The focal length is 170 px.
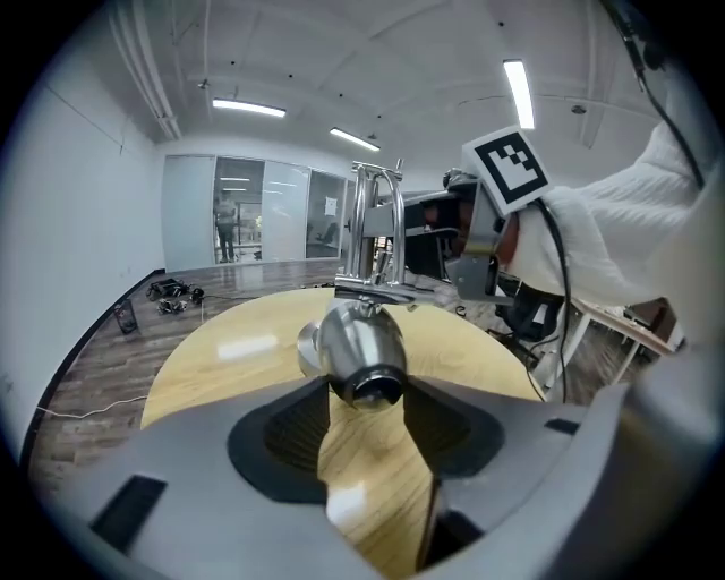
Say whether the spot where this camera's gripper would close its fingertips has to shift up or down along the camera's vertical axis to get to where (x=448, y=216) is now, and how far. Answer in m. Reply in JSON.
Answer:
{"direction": "up", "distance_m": 0.121}

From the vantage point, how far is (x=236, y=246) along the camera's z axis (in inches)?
133.77

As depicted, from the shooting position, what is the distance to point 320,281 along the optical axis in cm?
297.3

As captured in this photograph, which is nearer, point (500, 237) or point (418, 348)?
point (500, 237)

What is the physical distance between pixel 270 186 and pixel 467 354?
4.729 meters

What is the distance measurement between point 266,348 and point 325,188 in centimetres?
495.8

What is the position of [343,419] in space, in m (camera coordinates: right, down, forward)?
(-0.024, 0.143, 0.164)

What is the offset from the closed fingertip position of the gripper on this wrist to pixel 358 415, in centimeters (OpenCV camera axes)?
(-1.5, 8.9, 6.1)

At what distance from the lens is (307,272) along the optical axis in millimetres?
3476

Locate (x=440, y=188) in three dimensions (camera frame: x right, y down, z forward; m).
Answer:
(1.822, -2.507, 3.587)

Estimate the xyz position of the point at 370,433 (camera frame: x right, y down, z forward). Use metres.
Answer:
(0.006, 0.152, 0.152)

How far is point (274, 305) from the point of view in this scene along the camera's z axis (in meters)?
0.397

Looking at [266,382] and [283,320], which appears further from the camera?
[283,320]

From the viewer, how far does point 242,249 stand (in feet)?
11.557

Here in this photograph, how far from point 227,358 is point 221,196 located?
450.2 cm

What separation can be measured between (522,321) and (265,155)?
17.432 feet

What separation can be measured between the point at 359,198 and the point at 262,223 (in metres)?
4.485

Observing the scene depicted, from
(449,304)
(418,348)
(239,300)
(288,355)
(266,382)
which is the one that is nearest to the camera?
(266,382)

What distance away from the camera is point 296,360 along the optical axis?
238mm

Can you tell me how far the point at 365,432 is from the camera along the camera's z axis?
6.02 inches

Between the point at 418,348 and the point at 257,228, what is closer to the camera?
the point at 418,348

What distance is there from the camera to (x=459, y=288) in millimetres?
160

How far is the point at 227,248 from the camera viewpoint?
3279 mm

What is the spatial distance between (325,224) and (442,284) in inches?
136.33

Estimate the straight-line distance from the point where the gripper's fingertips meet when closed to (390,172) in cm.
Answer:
18.2

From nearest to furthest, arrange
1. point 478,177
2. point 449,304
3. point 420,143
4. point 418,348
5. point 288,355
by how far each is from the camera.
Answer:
point 478,177
point 288,355
point 418,348
point 449,304
point 420,143

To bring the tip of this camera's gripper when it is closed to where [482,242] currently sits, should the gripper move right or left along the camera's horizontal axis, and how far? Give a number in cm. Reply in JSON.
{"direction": "right", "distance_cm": 9.1}
